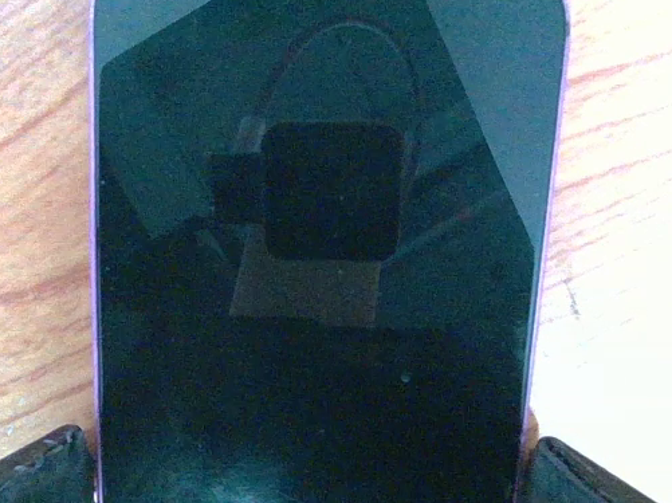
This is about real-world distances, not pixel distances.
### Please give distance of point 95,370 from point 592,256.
~0.087m.

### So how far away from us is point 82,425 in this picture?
~0.092m.

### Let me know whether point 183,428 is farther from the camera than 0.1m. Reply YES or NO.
NO.

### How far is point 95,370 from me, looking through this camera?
~0.085m.

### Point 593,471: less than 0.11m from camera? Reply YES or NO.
YES.

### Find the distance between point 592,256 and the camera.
~0.093m.

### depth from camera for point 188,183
~0.081m.

